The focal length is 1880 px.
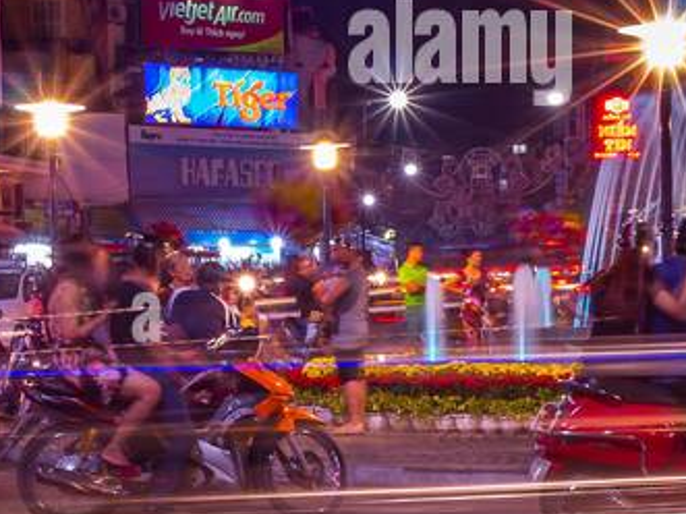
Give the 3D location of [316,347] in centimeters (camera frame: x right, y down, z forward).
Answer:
(-22, 77, 1626)

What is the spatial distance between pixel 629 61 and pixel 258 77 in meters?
20.7

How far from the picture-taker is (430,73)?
29.1 metres

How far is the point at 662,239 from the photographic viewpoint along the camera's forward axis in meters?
19.5

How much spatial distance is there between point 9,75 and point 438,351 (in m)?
44.5

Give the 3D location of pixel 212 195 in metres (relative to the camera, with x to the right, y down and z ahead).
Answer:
(-3.96, -1.89, 57.73)

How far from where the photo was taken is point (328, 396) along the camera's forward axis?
18.4 meters

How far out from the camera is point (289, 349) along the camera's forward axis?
13.1m

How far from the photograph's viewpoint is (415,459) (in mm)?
15326

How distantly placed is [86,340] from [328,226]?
33.5 meters

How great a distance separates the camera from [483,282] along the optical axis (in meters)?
27.3

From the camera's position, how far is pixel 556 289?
1133 inches

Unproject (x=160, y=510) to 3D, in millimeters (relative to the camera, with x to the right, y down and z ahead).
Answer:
(-1106, 1547, 11687)

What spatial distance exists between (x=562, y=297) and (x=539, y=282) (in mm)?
1936

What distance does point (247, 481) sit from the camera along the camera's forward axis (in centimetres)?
1161

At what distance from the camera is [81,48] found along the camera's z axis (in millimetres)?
61044

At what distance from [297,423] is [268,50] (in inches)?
1949

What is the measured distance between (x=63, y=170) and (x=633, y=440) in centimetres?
4286
